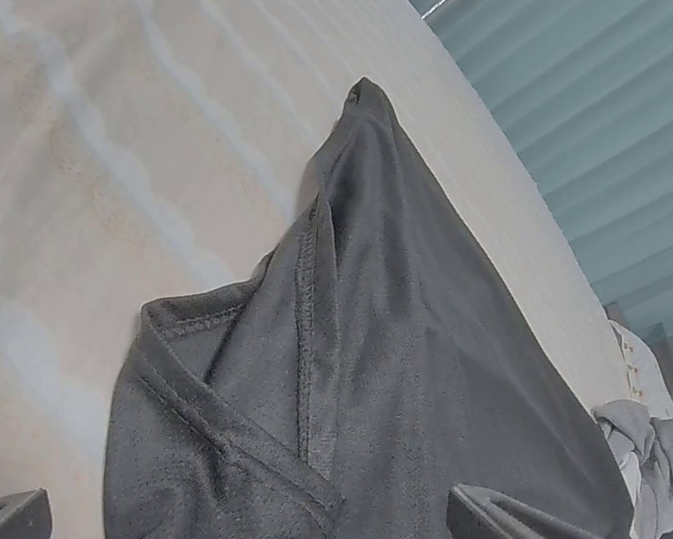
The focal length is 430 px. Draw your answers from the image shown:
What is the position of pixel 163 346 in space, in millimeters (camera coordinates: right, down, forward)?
(-51, 23, 121)

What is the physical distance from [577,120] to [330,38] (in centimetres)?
135.1

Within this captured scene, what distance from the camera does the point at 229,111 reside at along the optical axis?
223 mm

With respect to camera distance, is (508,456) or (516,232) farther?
(516,232)

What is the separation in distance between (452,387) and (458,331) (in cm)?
4.7

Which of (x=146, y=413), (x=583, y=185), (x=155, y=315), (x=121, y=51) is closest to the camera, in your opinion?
(x=146, y=413)

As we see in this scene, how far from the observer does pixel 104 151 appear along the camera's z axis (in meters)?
0.147

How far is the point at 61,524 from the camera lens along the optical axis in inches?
3.40

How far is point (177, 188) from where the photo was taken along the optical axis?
0.556 feet

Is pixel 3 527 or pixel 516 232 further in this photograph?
pixel 516 232

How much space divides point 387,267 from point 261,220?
0.255 feet

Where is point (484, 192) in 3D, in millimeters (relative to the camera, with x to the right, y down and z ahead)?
(205, -105, 597)

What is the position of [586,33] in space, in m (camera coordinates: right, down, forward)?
(0.857, -0.768, 1.286)

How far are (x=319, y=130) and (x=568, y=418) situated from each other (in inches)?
14.12

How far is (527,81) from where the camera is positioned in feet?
4.677

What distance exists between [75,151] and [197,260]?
62 mm

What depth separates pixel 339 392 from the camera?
0.177 metres

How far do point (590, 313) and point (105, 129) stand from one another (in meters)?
1.174

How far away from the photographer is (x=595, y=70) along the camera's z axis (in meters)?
1.331

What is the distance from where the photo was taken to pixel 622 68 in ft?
4.245

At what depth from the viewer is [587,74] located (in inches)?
52.97

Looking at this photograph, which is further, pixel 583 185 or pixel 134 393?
pixel 583 185

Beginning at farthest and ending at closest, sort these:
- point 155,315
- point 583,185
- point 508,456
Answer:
1. point 583,185
2. point 508,456
3. point 155,315
